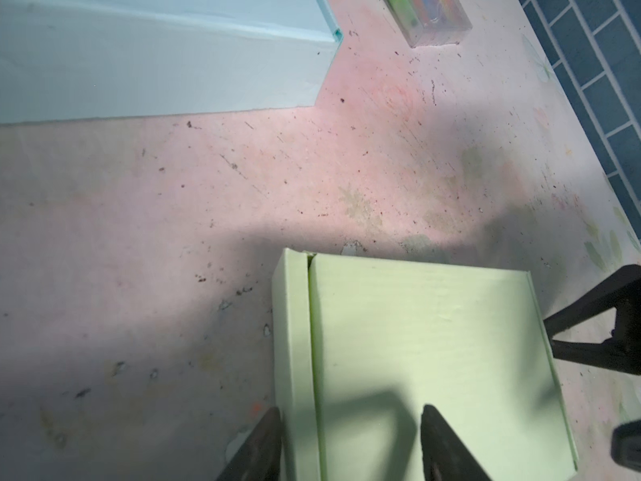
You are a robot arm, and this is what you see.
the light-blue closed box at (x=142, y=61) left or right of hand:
Left.
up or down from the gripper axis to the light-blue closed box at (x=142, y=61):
Up.
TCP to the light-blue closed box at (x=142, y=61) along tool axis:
7 cm.
